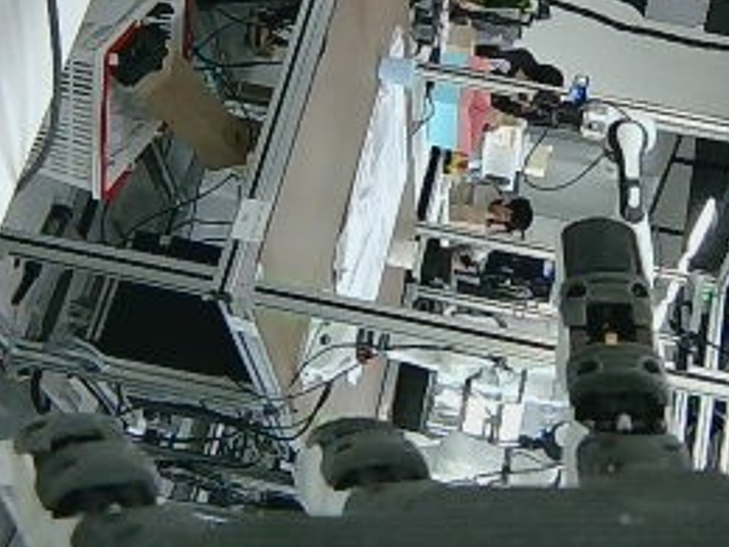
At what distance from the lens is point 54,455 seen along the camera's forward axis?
0.626 feet

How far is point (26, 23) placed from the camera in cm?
106.9

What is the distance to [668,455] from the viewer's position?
0.220m

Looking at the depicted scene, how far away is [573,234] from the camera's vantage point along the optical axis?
0.247 meters

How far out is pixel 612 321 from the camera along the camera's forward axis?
0.763ft

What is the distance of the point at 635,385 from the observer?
0.726 ft
